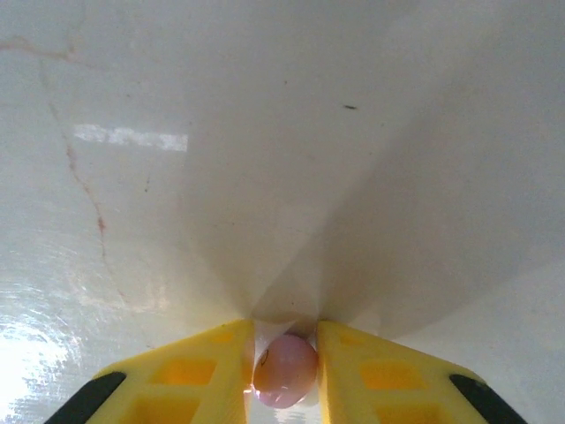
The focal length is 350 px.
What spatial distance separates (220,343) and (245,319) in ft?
0.051

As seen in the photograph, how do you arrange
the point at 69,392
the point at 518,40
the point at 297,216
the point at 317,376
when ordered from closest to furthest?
the point at 518,40 < the point at 297,216 < the point at 317,376 < the point at 69,392

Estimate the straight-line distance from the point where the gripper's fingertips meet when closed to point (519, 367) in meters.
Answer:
0.067

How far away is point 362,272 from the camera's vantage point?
7.7cm

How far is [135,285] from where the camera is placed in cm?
8.5

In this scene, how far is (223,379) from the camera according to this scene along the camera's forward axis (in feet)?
0.202

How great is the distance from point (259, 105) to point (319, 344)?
0.060m

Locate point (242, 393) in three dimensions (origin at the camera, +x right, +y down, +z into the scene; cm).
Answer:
(-0.8, 3.8, 7.1)

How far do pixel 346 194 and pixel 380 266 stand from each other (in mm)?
21

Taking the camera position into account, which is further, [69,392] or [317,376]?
[69,392]

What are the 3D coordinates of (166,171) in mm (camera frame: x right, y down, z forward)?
(-21, -7, 64)

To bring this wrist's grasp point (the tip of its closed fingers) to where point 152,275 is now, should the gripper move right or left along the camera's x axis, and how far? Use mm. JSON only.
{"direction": "left", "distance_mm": 32}

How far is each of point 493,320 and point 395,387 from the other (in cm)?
3.5

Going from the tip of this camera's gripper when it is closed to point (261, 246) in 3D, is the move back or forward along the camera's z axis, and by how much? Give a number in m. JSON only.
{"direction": "back", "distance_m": 0.020}

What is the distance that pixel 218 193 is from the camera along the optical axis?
0.066m

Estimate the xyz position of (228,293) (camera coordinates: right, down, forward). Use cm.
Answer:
(-1.3, 2.0, 8.4)

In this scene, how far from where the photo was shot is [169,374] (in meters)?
0.069

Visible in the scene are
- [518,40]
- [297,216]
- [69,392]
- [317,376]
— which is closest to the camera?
[518,40]

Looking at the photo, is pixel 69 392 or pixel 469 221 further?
pixel 69 392

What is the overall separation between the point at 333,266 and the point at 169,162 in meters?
0.040

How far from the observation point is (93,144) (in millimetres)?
61

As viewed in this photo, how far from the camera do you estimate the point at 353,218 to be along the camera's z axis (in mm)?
68

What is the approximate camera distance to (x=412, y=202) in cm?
6.5

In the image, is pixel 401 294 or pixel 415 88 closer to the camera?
pixel 415 88

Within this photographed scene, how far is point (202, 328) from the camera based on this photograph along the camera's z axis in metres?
0.094

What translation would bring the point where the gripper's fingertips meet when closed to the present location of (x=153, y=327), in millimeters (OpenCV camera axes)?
(-37, -2, 2)
